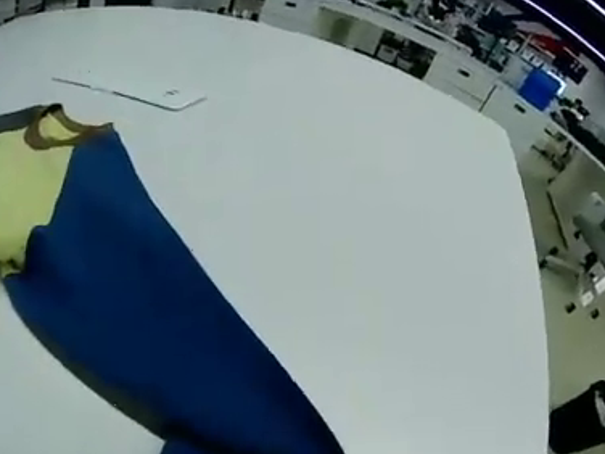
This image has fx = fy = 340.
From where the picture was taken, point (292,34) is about 78.6 cm away.
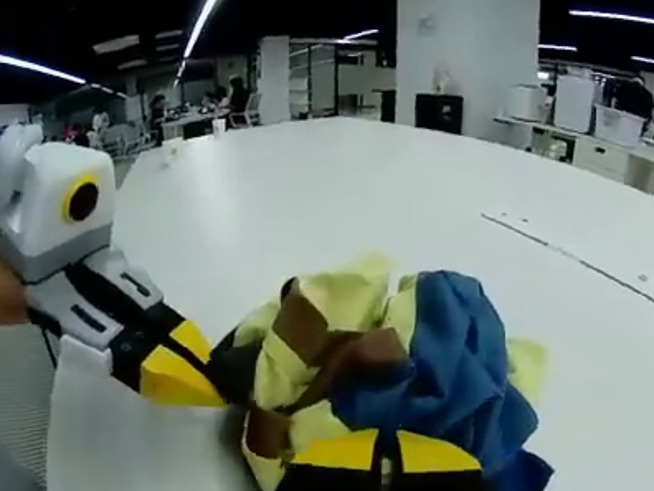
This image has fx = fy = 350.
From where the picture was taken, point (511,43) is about 244.3 cm away.
